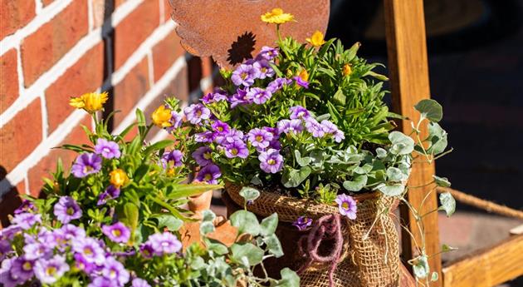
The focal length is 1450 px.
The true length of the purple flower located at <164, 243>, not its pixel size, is three centimetres.
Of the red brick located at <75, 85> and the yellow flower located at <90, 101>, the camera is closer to the yellow flower.
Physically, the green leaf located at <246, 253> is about three centimetres in length.
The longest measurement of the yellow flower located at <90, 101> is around four centimetres.
